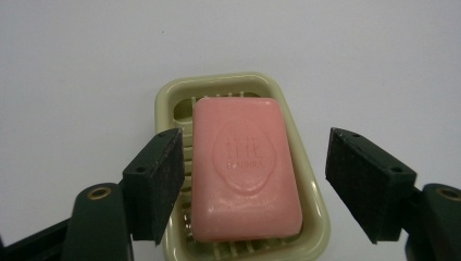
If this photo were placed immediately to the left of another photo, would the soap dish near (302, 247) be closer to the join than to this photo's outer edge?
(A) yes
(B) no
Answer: (A)
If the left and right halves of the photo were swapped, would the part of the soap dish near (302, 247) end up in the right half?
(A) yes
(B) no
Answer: (B)
